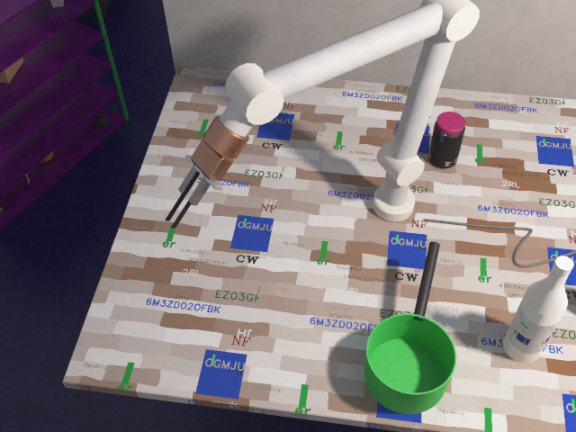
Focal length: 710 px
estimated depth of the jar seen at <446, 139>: 1.68 metres.
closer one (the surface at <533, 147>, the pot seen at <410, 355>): The pot seen at <410, 355>.
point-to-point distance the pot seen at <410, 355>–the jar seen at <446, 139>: 0.53 metres.
